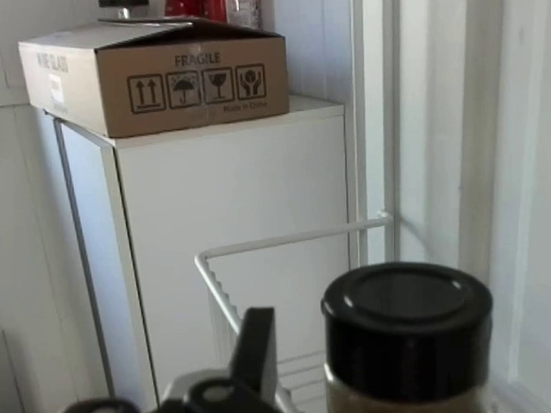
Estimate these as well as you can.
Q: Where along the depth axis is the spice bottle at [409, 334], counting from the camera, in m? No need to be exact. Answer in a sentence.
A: From the lens, the spice bottle at [409, 334] is about 0.15 m away.
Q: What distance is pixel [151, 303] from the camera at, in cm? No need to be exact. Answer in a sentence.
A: The depth of pixel [151, 303] is 90 cm.
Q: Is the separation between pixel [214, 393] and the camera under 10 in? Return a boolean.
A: true
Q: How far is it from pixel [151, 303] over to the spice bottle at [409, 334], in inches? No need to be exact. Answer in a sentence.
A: The vector from pixel [151, 303] to the spice bottle at [409, 334] has a length of 31 in.
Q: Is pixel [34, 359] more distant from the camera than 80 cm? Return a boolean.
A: true
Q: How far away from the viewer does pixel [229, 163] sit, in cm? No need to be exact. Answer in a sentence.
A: Seen from the camera, pixel [229, 163] lies at a depth of 91 cm.
